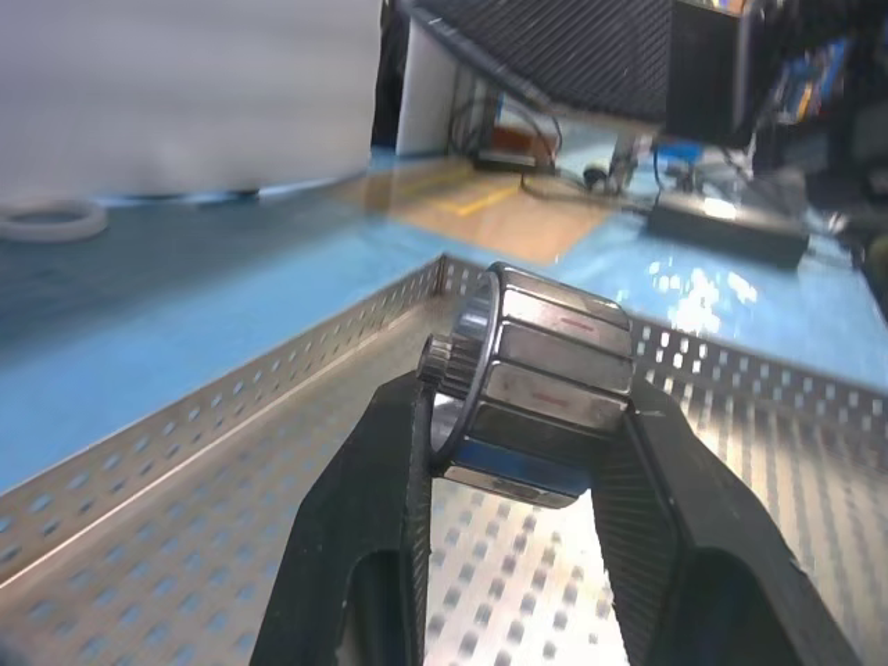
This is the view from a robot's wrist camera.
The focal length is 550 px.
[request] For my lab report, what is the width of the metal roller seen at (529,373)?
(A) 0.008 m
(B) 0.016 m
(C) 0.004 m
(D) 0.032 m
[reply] D
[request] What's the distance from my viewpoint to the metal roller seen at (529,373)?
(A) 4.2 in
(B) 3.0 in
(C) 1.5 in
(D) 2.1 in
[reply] B
